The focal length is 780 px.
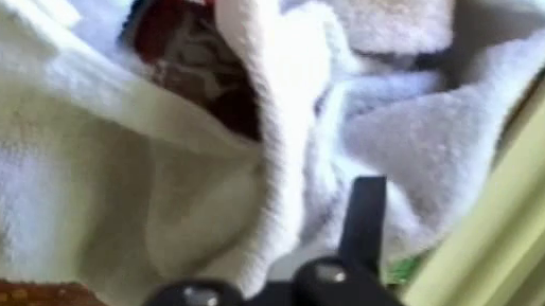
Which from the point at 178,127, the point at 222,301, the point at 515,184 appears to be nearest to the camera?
the point at 222,301

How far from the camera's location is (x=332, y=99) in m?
0.249

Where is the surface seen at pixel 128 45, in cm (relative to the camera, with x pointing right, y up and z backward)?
(-4.3, 3.4, -25.2)

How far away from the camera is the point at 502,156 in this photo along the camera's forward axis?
1.287 feet

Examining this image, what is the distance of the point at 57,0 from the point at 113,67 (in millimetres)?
23

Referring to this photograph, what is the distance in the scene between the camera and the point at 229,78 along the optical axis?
256 millimetres

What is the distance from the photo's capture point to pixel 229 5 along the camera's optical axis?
22.1cm

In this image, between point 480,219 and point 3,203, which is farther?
point 480,219

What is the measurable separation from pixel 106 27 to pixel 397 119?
3.68 inches

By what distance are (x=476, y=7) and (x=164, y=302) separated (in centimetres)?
17.1

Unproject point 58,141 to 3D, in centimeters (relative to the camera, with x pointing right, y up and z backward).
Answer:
(-6.5, 0.4, -25.8)

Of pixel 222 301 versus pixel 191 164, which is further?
pixel 191 164

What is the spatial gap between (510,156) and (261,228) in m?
0.209

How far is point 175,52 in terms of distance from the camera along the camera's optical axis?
0.254 metres

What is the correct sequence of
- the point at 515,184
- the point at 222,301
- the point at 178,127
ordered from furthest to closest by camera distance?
the point at 515,184 → the point at 178,127 → the point at 222,301

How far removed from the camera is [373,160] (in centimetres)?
25.4

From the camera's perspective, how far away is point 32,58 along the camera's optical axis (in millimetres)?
229

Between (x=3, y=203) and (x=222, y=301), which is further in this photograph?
(x=3, y=203)

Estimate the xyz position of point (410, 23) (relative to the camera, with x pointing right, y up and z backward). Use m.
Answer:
(0.044, 0.042, -0.245)

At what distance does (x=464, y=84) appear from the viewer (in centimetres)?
25.8

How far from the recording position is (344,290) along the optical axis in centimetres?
11.8

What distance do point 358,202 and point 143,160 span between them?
0.130 meters

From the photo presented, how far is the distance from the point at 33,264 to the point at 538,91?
0.240m
